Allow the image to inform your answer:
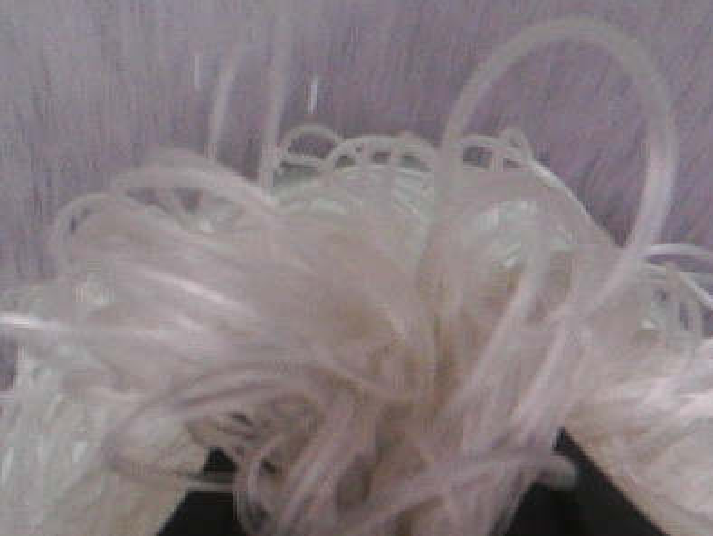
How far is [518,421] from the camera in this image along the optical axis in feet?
0.346

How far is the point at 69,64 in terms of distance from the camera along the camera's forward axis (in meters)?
0.263

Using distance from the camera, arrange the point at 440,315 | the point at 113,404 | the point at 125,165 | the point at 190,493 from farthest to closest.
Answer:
the point at 125,165 → the point at 113,404 → the point at 440,315 → the point at 190,493

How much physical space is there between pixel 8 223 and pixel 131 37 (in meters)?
0.064

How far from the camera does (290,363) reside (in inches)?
4.33

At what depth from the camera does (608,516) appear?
8.7 cm

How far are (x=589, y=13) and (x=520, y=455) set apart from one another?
0.205 meters

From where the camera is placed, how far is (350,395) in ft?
0.351

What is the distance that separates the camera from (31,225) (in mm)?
254

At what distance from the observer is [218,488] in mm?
97

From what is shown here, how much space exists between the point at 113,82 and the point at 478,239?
0.533ft

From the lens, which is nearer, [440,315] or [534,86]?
[440,315]

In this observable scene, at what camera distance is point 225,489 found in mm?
96

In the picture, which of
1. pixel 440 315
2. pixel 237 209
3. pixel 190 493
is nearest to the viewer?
pixel 190 493

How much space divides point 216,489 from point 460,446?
0.093 feet

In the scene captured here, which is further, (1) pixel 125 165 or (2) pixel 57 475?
(1) pixel 125 165

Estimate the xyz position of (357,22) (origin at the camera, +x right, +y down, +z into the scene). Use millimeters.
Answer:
(0, -73, 267)

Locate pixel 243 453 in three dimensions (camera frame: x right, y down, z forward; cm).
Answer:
(-1.3, 2.2, 10.5)

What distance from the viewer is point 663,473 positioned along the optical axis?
160mm

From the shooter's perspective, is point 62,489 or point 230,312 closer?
point 230,312

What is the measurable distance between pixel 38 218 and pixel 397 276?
158 millimetres

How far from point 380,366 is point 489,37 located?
7.11 inches

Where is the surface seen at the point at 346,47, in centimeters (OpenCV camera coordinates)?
(-0.3, -6.5, 26.6)
